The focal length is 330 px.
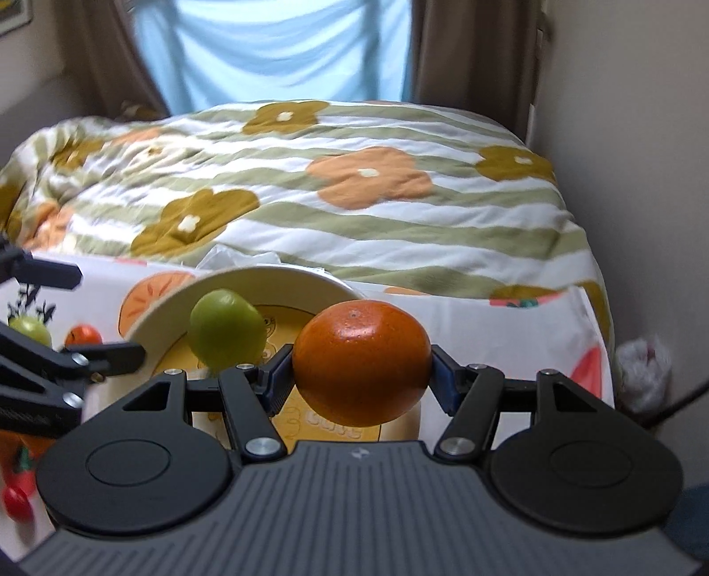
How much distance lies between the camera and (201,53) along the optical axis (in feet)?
3.80

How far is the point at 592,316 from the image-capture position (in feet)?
0.67

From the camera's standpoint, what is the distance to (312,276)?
0.23 m

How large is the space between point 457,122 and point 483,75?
13.68 inches

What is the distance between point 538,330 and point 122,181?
1.07m

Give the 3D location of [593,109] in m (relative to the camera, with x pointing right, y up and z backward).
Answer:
(0.663, 0.458, -0.669)

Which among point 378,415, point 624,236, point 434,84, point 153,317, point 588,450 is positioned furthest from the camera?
point 434,84

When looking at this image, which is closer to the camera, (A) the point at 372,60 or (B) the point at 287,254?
(B) the point at 287,254

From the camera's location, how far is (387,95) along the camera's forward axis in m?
1.32

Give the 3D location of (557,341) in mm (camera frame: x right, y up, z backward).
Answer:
(147, -51, -209)

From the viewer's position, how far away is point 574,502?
0.115 ft

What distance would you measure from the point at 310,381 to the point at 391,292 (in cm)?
17.6

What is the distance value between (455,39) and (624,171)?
30.54 inches

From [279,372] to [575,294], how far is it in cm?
22.5

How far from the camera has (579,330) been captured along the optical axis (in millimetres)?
199

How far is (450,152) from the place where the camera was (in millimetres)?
811

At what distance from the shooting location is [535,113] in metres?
1.04

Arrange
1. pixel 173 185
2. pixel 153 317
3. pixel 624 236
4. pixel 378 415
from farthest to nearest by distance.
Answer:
1. pixel 173 185
2. pixel 624 236
3. pixel 153 317
4. pixel 378 415

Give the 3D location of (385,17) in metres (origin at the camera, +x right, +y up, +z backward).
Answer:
(0.112, 1.053, -1.062)

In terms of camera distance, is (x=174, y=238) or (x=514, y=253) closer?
(x=514, y=253)

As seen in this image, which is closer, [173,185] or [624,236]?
[624,236]

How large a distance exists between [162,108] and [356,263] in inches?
58.78

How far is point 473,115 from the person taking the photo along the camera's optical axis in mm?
1048
